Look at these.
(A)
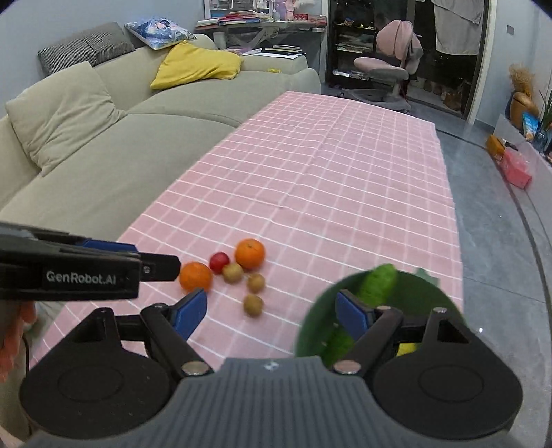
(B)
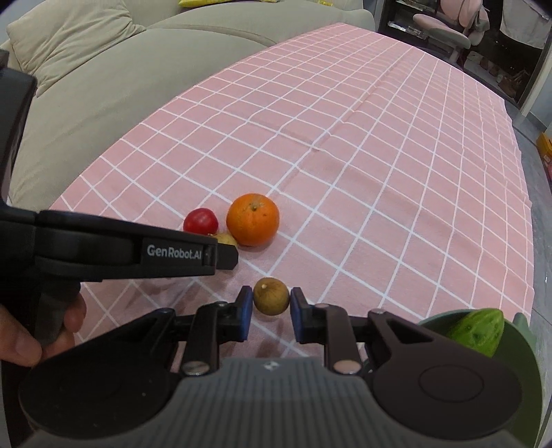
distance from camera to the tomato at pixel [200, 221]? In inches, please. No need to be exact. 8
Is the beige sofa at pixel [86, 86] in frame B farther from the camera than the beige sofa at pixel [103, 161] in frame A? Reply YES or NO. NO.
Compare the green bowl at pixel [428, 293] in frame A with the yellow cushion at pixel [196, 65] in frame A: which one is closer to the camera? green bowl
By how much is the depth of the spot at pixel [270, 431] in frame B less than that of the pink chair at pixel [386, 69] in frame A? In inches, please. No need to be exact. 61
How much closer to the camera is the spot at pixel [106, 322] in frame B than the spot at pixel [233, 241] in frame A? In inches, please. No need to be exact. 9
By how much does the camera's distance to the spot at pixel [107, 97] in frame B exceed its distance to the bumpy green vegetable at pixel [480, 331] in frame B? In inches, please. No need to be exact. 11
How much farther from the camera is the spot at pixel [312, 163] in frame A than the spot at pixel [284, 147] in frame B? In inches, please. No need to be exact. 11
